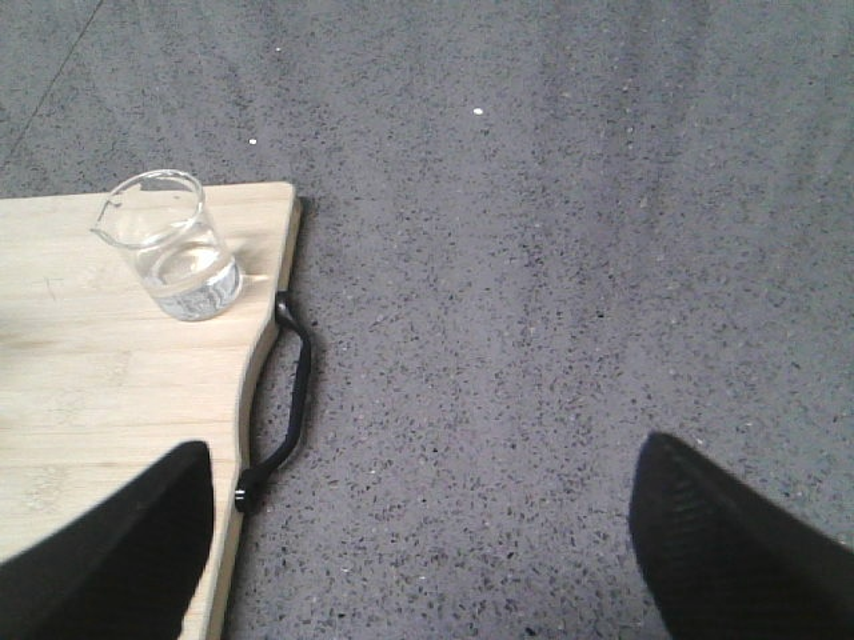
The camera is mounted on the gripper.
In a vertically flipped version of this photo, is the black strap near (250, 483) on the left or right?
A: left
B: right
A
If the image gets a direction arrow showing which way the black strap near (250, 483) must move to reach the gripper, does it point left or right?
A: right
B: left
A
